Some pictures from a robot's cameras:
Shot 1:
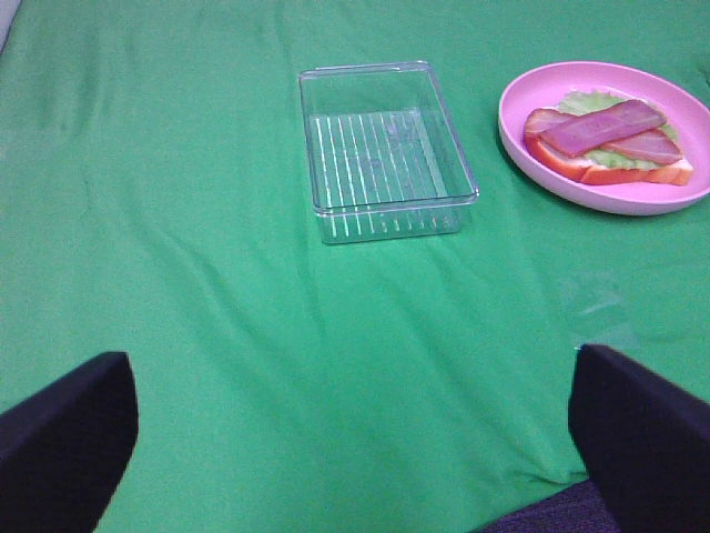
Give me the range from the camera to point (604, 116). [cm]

The depth is 52.9 centimeters.

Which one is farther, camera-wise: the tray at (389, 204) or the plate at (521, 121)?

It would be the plate.

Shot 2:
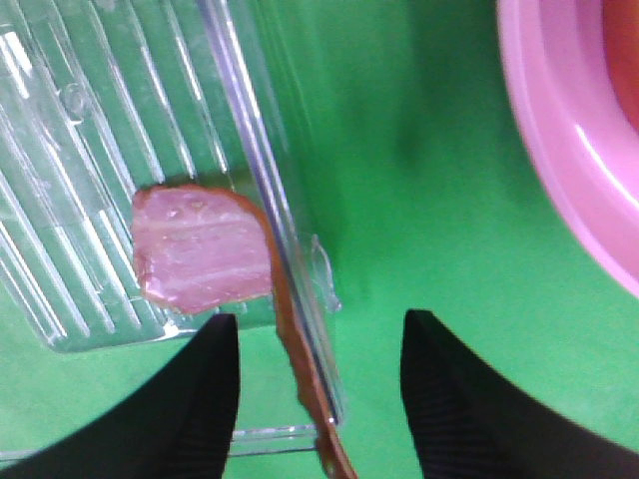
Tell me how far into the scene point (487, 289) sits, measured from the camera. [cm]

The camera is 17.2 centimeters from point (487, 289).

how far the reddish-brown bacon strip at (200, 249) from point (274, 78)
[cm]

The distance is about 6.3 centimeters.

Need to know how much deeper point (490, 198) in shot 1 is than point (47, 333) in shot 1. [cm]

Looks like 9.4 centimeters.

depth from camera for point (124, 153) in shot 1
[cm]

Around 53.0 centimeters.

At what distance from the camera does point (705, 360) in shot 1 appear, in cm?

Estimated at 39.9 centimeters.

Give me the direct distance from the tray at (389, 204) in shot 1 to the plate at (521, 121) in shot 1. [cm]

I'd say 21.2 centimeters.

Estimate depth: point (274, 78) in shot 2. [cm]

Close to 14.5 centimeters.

